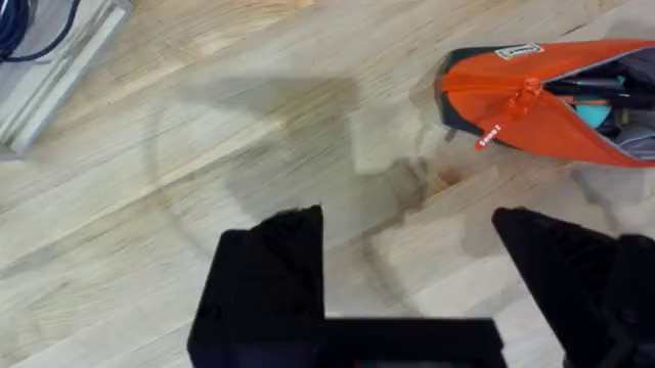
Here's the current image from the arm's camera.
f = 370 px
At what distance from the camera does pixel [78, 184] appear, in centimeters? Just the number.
36.1
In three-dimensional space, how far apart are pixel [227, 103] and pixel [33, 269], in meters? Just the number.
0.252
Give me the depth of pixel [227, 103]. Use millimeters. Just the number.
366
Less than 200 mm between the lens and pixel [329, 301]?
no
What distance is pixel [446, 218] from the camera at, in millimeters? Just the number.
405
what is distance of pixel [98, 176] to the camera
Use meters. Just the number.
0.362
